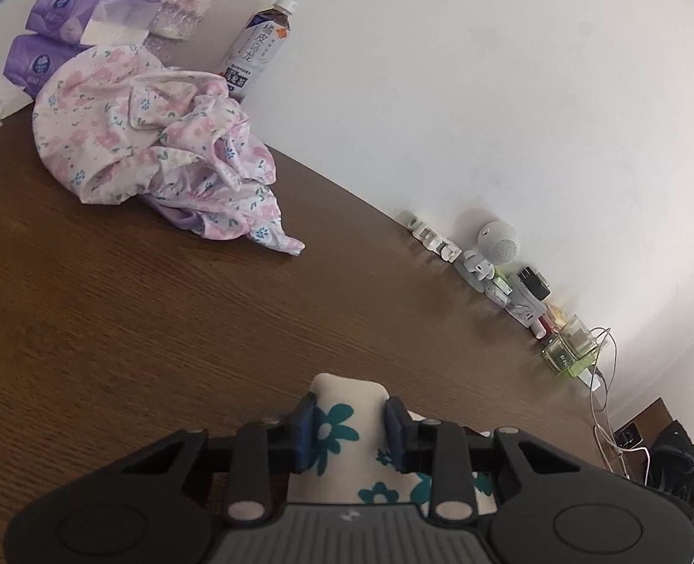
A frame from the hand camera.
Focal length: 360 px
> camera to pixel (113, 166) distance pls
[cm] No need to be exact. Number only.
19
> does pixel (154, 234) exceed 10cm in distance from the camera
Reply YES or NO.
YES.
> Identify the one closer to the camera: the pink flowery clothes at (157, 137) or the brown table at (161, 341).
brown table
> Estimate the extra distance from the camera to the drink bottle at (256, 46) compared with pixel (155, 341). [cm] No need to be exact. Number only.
23
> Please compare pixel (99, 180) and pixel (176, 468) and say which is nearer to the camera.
pixel (176, 468)
